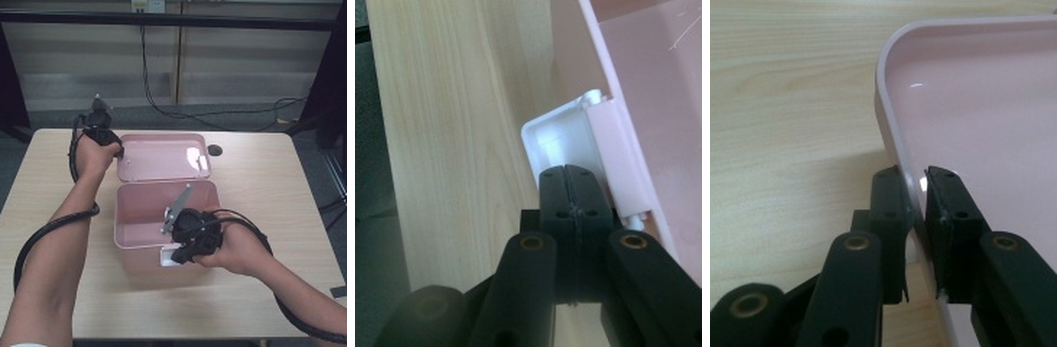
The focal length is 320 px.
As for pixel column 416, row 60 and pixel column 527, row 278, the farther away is pixel column 416, row 60.
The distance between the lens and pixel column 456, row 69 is 22 centimetres.
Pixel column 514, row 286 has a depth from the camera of 6 centimetres.
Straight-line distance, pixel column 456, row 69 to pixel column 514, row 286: 20 centimetres.
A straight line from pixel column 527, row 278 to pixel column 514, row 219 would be 15 centimetres long.
